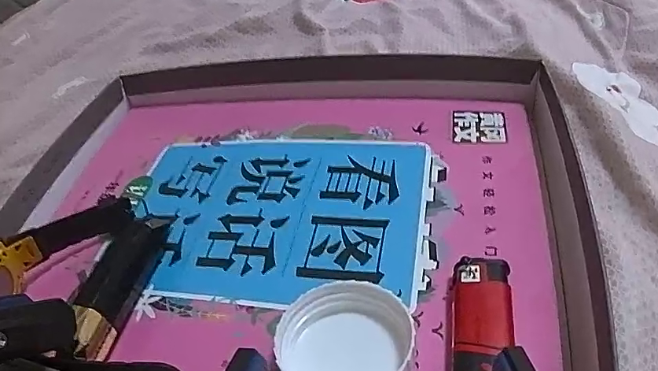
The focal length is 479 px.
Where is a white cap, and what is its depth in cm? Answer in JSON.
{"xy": [346, 352], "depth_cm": 16.9}
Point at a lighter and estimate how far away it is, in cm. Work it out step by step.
Pixel: (480, 336)
Edge pixels: (450, 345), (512, 346)
Apparent size = √((512 - 450)² + (346 - 345)²) = 62 px
Real size ≈ 2.2 cm
Distance = focal length × real size / apparent size = 479 × 2.2 / 62 = 17.0 cm
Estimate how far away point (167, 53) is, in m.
0.38
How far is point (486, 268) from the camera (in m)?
0.18
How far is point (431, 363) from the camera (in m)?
0.17
